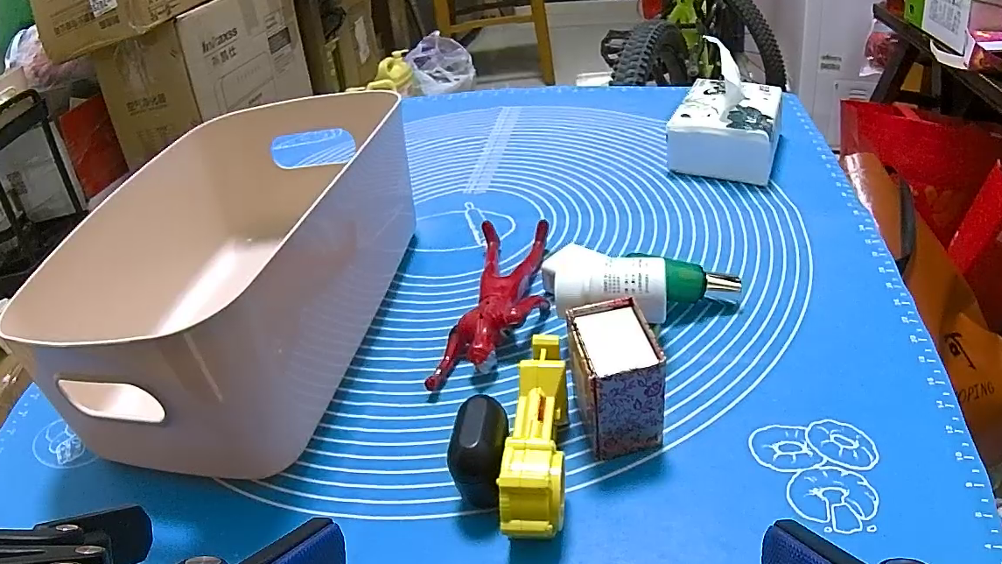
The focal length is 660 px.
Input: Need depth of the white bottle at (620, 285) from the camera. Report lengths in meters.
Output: Its depth is about 0.356 m.
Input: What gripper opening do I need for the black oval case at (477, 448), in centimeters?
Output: 2.5 cm, roughly.
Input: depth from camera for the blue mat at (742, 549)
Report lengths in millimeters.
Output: About 289 mm.
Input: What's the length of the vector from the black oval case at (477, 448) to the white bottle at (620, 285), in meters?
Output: It's about 0.127 m.
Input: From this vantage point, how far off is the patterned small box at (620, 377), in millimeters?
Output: Roughly 298 mm from the viewpoint.
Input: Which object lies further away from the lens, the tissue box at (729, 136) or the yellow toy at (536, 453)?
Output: The tissue box.
